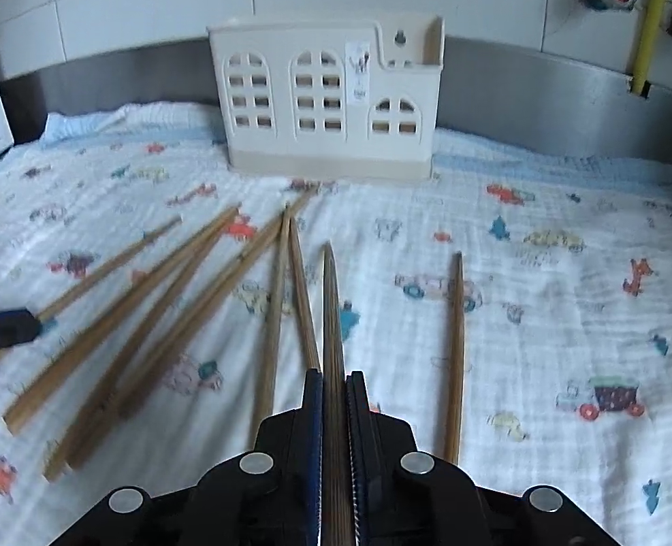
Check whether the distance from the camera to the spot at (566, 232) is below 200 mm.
no
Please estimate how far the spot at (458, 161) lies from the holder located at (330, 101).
Roughly 151 mm in a straight line.
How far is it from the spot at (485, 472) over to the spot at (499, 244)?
I'd say 178 mm.
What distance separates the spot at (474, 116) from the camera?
It's about 429 mm away.
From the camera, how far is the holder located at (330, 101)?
320 mm.
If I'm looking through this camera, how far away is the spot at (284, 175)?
Around 375 mm.
